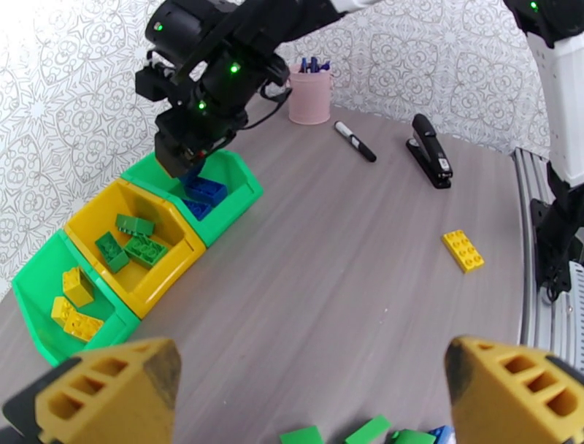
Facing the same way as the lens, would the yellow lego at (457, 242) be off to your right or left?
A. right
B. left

A.

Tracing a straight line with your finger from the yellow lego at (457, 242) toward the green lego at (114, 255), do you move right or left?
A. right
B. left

B.

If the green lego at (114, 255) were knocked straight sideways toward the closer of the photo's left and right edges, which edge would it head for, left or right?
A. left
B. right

A.

